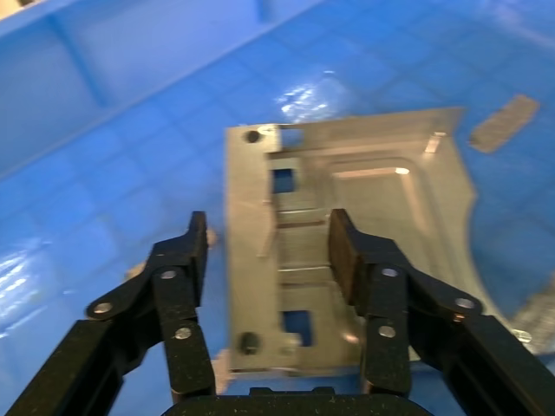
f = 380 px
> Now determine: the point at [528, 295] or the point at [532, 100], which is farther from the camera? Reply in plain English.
The point at [532, 100], by depth.
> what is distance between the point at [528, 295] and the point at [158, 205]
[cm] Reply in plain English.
About 20.3 centimeters.
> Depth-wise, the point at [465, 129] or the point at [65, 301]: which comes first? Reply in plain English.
The point at [65, 301] is the nearer one.
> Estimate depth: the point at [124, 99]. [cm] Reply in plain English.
About 27.5 centimeters from the camera.
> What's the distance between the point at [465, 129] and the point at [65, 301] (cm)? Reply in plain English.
About 26.1 centimeters, straight-line.
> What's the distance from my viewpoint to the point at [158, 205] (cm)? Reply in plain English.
The point at [158, 205] sits about 23.0 centimeters away.
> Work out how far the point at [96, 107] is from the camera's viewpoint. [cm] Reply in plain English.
That's 26.5 centimeters.
